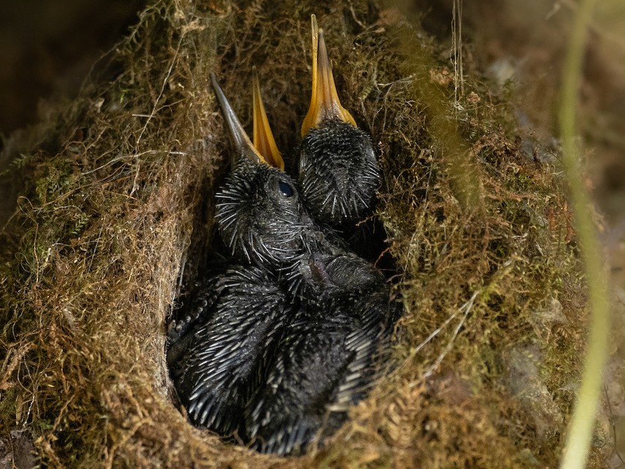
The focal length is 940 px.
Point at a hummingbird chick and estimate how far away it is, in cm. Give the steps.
Pixel: (277, 310)
Edge pixels: (256, 78), (284, 451)
Size in pixels = √((284 − 256)² + (451 − 78)²) = 374 px
Real size ≈ 5.2 cm
Depth = focal length × real size / size in pixels = 940 × 5.2 / 374 = 13.1 cm
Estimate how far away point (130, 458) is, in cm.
11.1
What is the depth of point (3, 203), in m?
0.134
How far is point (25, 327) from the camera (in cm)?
12.1
